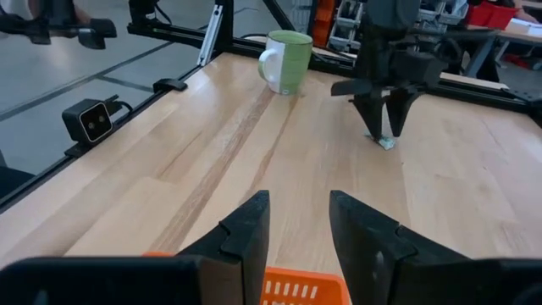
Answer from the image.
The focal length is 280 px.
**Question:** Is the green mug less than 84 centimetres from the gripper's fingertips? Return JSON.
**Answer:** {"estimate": true}

